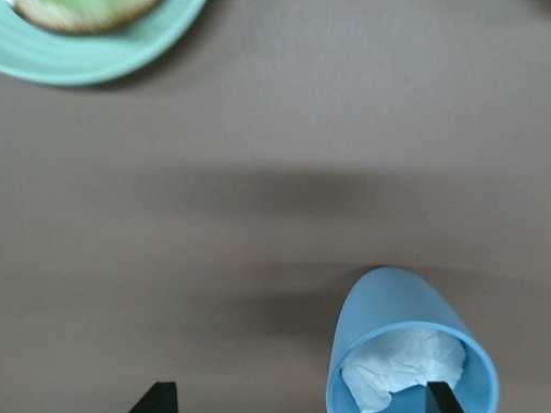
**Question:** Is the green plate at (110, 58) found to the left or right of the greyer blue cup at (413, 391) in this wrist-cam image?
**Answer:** left

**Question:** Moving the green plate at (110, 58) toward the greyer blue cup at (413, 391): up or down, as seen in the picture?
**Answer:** down

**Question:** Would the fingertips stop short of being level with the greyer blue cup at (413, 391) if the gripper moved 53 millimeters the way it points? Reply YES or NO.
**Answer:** YES

